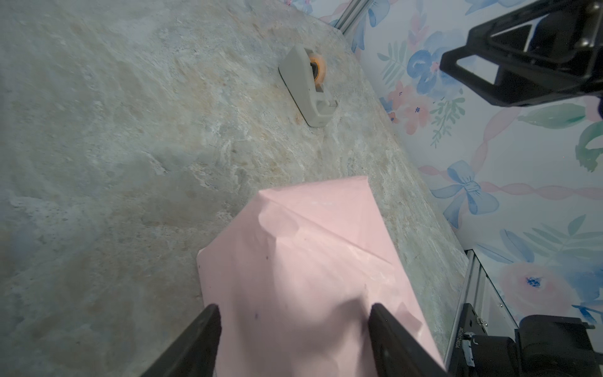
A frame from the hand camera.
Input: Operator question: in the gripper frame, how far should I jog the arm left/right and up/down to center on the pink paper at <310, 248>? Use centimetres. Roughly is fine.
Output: 1 right and 3 up
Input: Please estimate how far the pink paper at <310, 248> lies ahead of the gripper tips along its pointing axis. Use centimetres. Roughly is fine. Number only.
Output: 1
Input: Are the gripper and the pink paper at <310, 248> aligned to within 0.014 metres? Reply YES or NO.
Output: NO.
